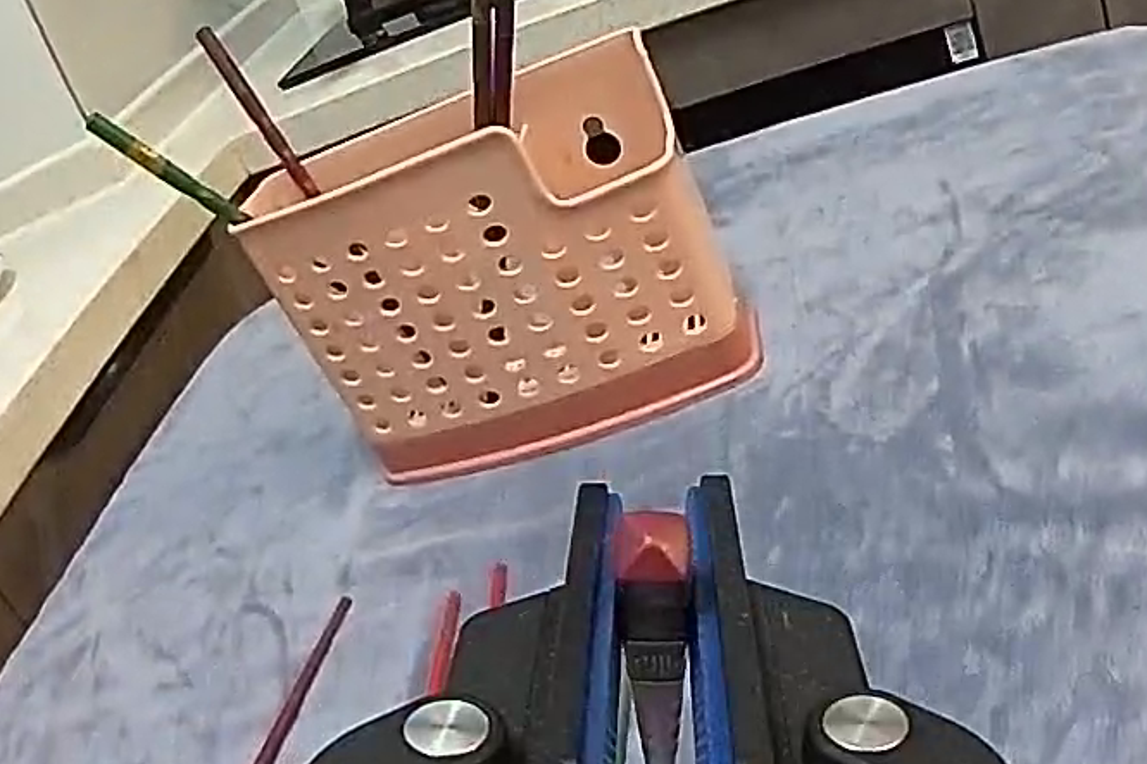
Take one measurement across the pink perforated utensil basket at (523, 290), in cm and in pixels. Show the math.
Real size ≈ 15.6 cm
Edges: (426, 111), (561, 445)
Size in pixels = √((561 − 426)² + (445 − 111)²) = 360 px
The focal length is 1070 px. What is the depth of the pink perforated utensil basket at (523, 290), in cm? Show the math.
Distance = focal length × real size ÷ size in pixels = 1070 × 15.6 ÷ 360 = 46.4 cm
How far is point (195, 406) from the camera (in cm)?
63.0
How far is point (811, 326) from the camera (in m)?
0.461
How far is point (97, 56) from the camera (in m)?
0.964
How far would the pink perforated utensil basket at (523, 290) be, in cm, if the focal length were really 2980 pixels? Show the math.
Distance = focal length × real size ÷ size in pixels = 2980 × 15.6 ÷ 360 = 129.1 cm
